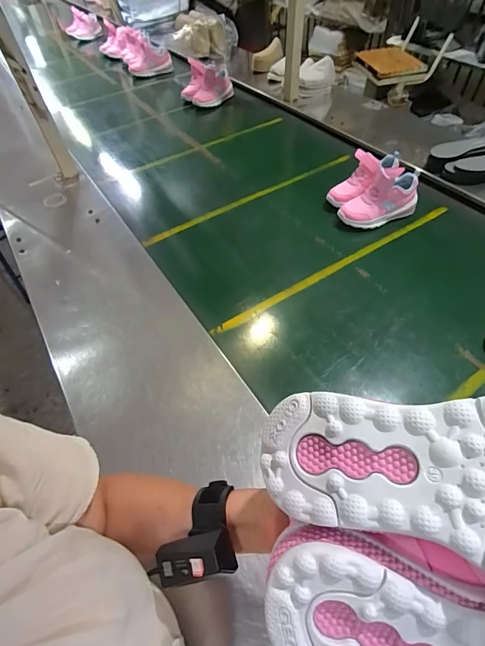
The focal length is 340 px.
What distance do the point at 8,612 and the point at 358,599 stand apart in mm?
187

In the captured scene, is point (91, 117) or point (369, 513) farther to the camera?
point (91, 117)

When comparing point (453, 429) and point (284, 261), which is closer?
point (453, 429)

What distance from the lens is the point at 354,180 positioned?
0.827 m

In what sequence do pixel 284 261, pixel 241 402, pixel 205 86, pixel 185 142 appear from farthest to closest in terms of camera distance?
pixel 205 86, pixel 185 142, pixel 284 261, pixel 241 402

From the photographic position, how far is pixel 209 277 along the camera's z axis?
84.0cm

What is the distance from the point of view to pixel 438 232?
794 millimetres

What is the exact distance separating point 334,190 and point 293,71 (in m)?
0.685

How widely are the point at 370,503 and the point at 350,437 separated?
0.114 ft

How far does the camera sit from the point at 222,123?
1298mm

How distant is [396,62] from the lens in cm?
175.4

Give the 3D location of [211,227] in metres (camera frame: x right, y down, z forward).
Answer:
(-0.079, -0.240, 0.845)

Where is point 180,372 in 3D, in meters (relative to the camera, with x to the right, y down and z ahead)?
(-0.109, 0.087, 0.589)

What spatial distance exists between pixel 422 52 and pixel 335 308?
210.5cm

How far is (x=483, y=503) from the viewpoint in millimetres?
163

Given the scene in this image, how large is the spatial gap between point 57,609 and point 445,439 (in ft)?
0.806

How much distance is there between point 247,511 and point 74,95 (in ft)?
6.065

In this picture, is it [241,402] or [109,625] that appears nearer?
[109,625]

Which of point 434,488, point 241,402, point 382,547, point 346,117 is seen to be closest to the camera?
point 434,488

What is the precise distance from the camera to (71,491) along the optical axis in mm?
276

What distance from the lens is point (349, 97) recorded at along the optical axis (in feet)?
6.394

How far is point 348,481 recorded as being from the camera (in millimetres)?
191

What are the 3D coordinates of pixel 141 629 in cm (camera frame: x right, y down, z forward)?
(-7.3, 22.2, 24.3)
